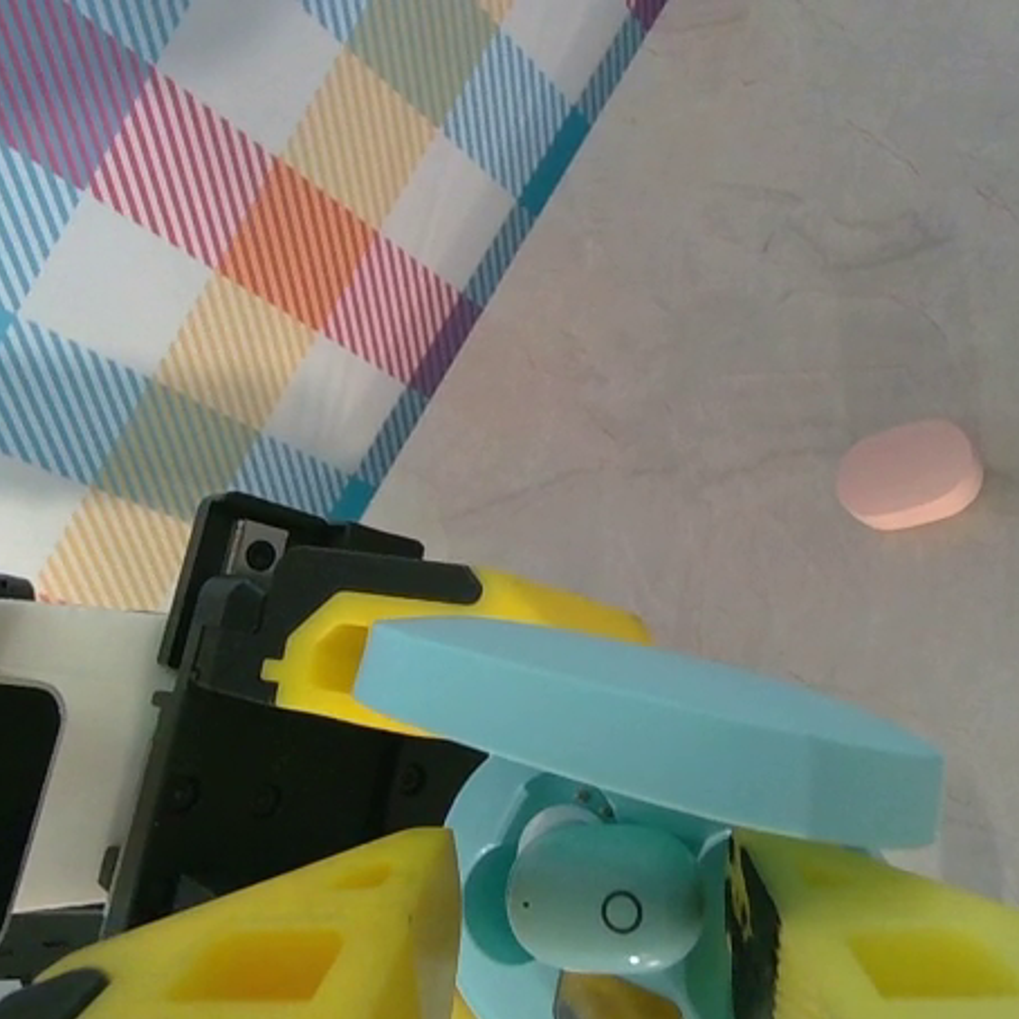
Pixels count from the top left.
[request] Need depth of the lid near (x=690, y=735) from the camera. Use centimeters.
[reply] approximately 7.3 cm
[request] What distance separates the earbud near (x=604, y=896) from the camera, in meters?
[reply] approximately 0.093 m
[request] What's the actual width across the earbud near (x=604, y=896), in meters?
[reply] approximately 0.021 m
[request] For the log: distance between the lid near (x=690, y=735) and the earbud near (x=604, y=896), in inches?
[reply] approximately 1.2 in
